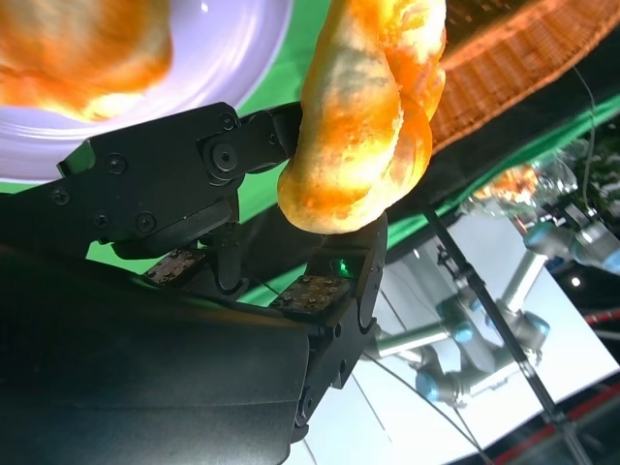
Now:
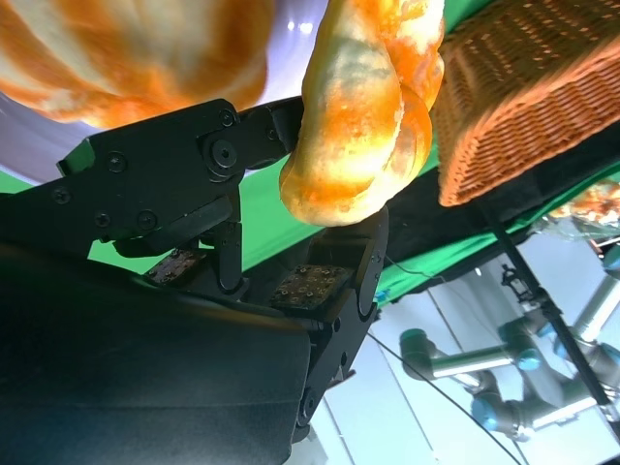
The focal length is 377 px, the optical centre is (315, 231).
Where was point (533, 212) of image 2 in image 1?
[458, 193]
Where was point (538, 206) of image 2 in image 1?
[462, 188]
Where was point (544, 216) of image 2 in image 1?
[470, 197]
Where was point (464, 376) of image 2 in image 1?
[407, 353]
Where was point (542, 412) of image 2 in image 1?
[477, 379]
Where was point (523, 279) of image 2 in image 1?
[452, 256]
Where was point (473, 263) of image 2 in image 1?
[410, 246]
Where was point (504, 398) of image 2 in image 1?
[444, 370]
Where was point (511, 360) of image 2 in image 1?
[448, 334]
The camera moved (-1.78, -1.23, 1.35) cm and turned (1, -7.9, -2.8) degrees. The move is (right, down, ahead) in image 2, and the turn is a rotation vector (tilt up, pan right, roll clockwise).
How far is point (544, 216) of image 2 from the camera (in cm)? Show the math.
Same point in image 1: (470, 197)
Lens distortion: small
With the camera's turn undone = (470, 197) rotated by (-1, 7.9, 2.8) degrees = (536, 211)
Parallax in x = 536 − 544 = -8 px, too small to triangulate
Depth ≈ 88.9 cm
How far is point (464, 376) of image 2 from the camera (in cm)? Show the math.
Same point in image 1: (407, 353)
Lens distortion: small
With the camera's turn undone = (407, 353) rotated by (-1, 7.9, 2.8) degrees = (458, 372)
Parallax in x = 458 − 464 = -6 px, too small to triangulate
Depth ≈ 138.2 cm
